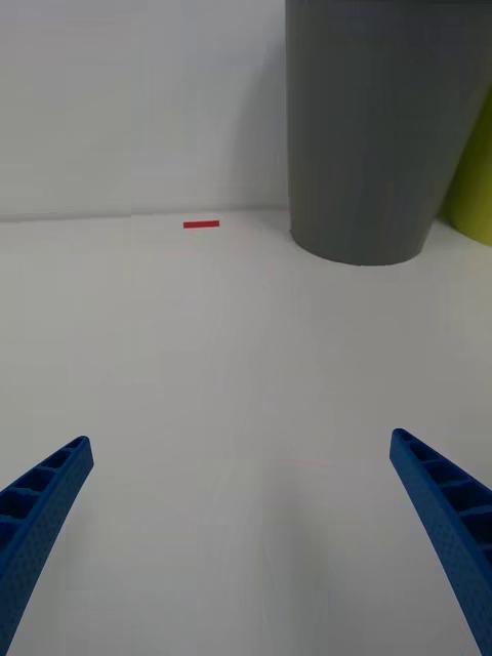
Q1. Find the distance between pixel <198, 7> and the gray bin at <380, 124>. I need it in cm. Spell it out.
A1. twenty-three centimetres

Q2. So which is further, pixel <445, 226> or the gray bin at <380, 124>?
A2. pixel <445, 226>

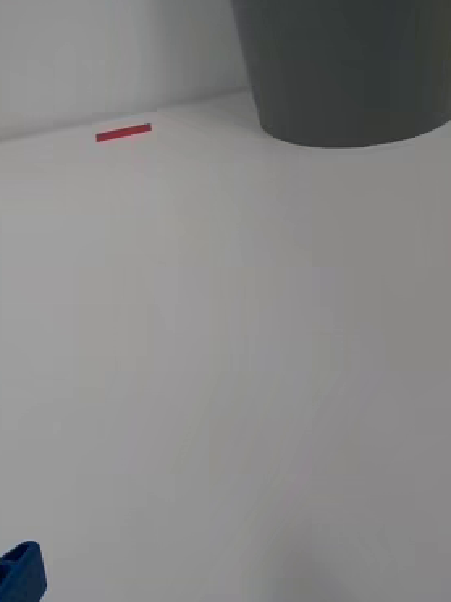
Q3. Find the distance between pixel <233, 235> and pixel <146, 243>. I need it in cm. Spell it out.
A3. five centimetres

Q4. So which is further, pixel <52, 541> or pixel <443, 552>?
A4. pixel <52, 541>

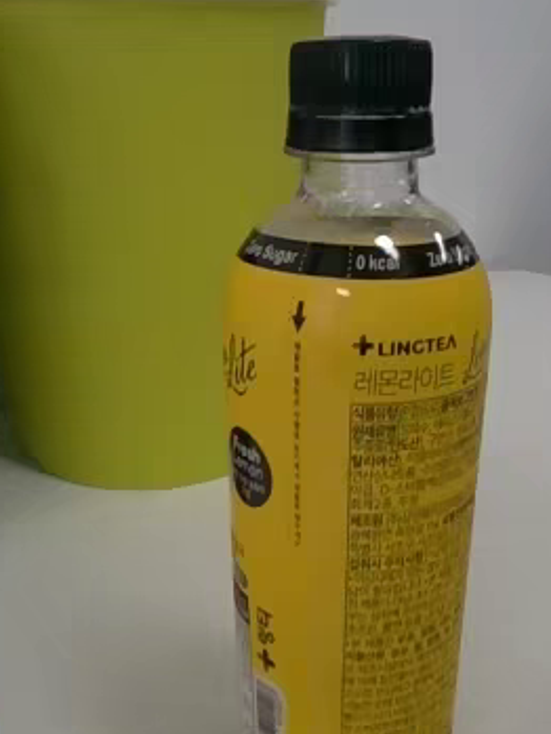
Q5. Find the distance between the light green bin at <118, 217> and the small PET bottle at <354, 476>. I need it in cm. Spell it out.
A5. twenty-three centimetres

Q6. So which is further, the light green bin at <118, 217> or the small PET bottle at <354, 476>?
A6. the light green bin

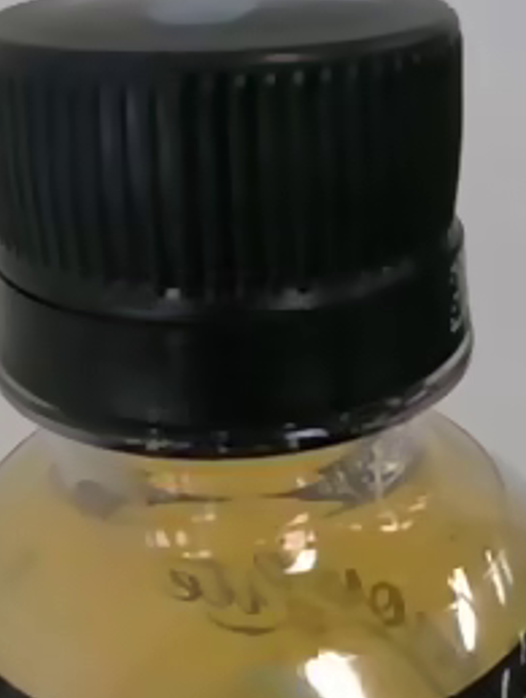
Q7. Find the distance between pixel <511, 79> and pixel <516, 106>. I need it in cm. Spell it out.
A7. one centimetre

Q8. So which is further, pixel <516, 384> or pixel <511, 79>?
A8. pixel <516, 384>

